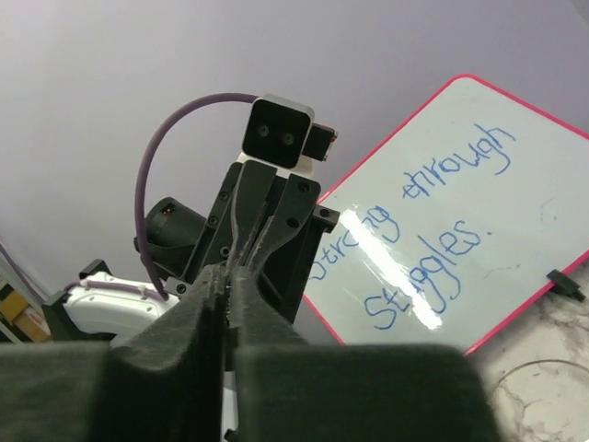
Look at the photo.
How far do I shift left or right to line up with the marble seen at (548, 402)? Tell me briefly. 2.8cm to the right to line up with the marble seen at (548, 402).
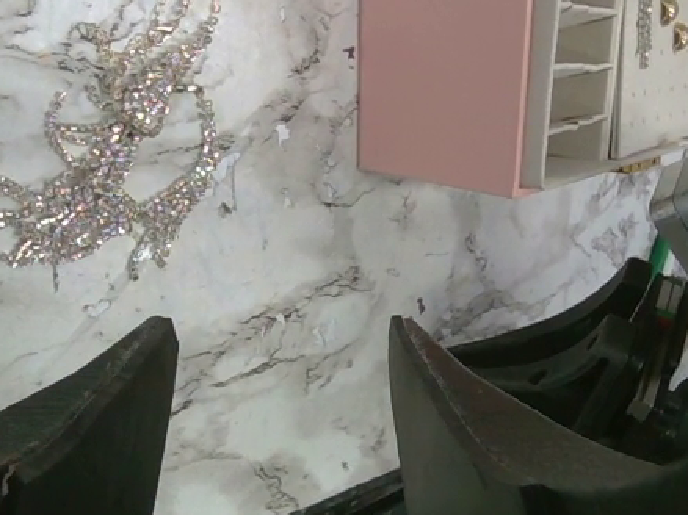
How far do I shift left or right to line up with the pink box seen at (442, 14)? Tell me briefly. 5.5cm to the right to line up with the pink box seen at (442, 14).
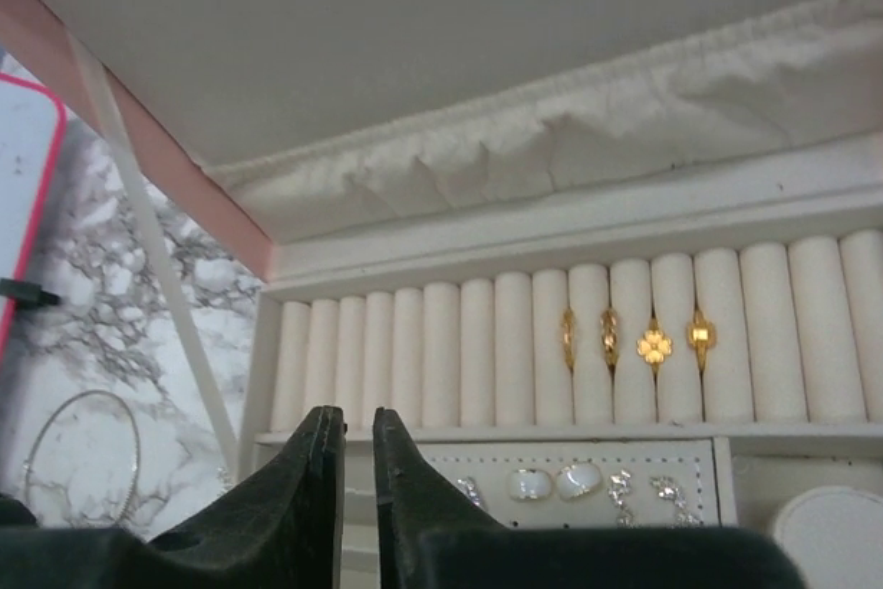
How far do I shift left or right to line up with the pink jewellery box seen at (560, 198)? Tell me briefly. 6.9cm to the right to line up with the pink jewellery box seen at (560, 198).
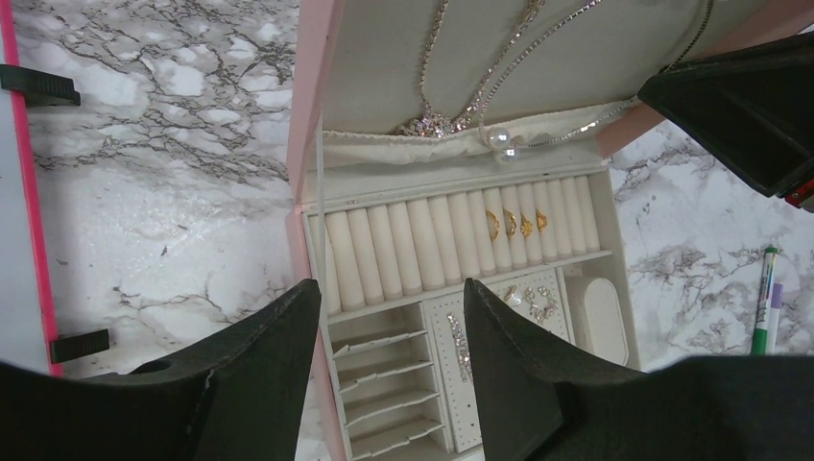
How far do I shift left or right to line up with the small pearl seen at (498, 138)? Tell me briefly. 5.6cm to the right to line up with the small pearl seen at (498, 138).
